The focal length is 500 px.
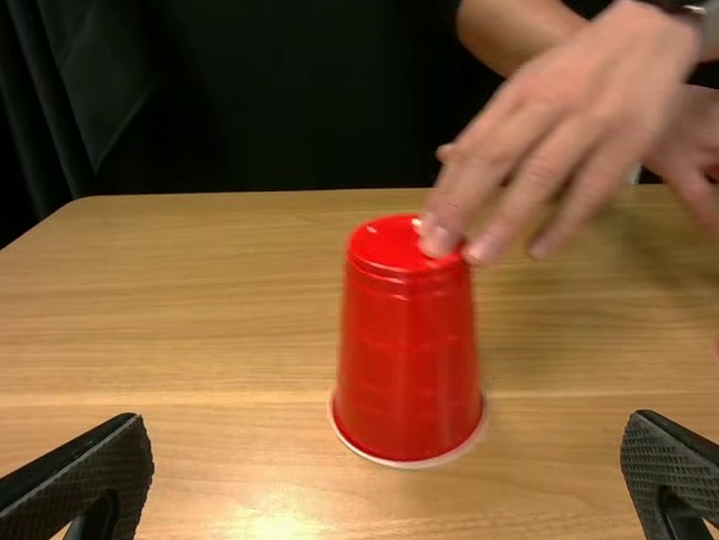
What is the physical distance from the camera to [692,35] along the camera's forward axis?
0.821 feet

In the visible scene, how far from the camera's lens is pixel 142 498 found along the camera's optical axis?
0.258 feet

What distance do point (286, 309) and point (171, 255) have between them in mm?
159

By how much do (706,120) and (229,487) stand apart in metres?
0.356

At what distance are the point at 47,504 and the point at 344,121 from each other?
2.011ft

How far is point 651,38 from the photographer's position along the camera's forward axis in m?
0.247

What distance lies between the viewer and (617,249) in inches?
18.13

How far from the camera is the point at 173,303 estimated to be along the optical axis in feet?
1.375

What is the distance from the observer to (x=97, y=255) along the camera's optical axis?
1.639ft

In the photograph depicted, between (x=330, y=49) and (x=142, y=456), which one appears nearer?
(x=142, y=456)

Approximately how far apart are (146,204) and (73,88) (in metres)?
0.177

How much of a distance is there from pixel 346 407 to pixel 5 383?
0.240m

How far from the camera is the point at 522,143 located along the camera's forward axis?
23.0 centimetres

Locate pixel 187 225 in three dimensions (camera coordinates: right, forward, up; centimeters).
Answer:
(-18.7, 55.1, 4.9)

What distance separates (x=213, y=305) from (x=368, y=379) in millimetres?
201

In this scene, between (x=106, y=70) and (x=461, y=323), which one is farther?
(x=106, y=70)

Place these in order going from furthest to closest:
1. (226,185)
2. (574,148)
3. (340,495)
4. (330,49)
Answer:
(226,185) > (330,49) > (340,495) > (574,148)

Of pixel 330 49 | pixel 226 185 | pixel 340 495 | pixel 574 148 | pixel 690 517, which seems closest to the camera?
pixel 690 517

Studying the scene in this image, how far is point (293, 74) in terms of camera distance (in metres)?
0.612

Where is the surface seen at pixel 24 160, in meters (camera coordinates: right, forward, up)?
(-0.422, 0.644, 0.139)

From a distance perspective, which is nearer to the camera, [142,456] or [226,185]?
[142,456]

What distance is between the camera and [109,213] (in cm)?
58.9

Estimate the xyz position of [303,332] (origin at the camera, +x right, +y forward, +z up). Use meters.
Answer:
(-0.042, 0.375, -0.047)
